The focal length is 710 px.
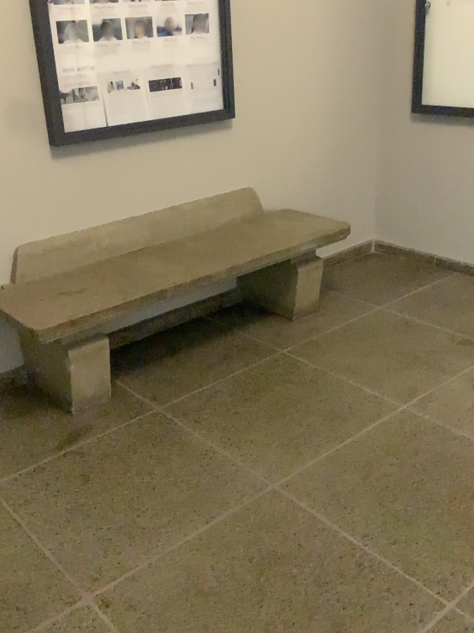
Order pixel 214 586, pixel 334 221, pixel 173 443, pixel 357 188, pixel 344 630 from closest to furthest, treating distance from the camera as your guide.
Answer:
pixel 344 630
pixel 214 586
pixel 173 443
pixel 334 221
pixel 357 188

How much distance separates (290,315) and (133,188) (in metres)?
1.01

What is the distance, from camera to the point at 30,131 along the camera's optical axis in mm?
2850

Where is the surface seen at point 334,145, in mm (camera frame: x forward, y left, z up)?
(4012, -559, 981)

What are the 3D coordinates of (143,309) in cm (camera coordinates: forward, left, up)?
(283, 37, 3)

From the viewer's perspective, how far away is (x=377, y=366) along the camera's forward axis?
3.08 meters

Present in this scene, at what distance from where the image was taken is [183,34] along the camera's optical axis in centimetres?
319

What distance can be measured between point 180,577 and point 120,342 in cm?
153

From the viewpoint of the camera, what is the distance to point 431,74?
3793 millimetres

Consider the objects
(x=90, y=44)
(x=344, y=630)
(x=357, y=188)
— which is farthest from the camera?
(x=357, y=188)

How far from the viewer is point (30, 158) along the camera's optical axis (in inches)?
114

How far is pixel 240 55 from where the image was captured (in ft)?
11.2

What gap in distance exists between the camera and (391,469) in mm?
2408

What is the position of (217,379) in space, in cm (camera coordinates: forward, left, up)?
(306, 8, -27)

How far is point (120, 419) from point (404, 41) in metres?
2.59

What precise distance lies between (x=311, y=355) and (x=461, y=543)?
1.26 m

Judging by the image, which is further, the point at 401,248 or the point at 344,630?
the point at 401,248

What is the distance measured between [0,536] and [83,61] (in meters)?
1.86

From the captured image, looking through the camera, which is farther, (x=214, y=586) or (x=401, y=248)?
(x=401, y=248)

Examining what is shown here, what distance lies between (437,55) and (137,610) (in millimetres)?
3122

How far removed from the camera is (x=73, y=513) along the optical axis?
2.29 meters

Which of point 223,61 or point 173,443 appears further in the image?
point 223,61

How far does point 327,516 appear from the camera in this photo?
2.22 meters
